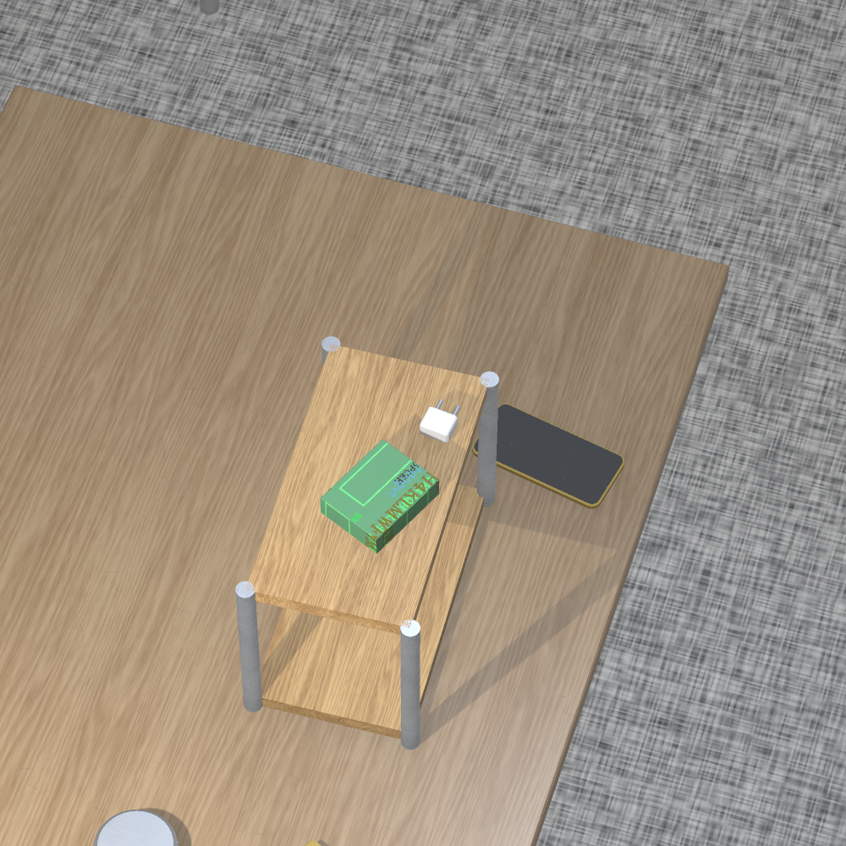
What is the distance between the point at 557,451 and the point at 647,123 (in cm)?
131.3

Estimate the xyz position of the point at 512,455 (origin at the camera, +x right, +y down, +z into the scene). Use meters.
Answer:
(0.097, 0.035, 4.094)

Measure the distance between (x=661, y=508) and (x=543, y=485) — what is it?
35.32 inches

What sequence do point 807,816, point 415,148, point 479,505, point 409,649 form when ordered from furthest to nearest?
1. point 415,148
2. point 807,816
3. point 479,505
4. point 409,649

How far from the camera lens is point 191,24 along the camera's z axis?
213.27 inches

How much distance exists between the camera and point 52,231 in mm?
4275

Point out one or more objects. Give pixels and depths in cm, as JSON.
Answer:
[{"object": "phone", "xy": [554, 457], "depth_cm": 409.3}, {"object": "charger", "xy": [439, 423], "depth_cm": 383.0}]

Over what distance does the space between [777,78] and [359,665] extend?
171.2cm

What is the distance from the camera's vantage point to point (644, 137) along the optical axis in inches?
208.77

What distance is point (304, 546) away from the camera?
3.768 meters

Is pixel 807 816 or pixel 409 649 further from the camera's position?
pixel 807 816

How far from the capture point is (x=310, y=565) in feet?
12.321

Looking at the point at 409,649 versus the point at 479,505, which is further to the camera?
the point at 479,505

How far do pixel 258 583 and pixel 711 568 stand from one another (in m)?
1.276

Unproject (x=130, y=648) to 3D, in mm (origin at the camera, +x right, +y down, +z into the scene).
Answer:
(-308, 238, 3965)

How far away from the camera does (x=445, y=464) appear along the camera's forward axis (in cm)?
382.4

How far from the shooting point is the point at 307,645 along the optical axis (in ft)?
12.949

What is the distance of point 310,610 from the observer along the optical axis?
12.265ft
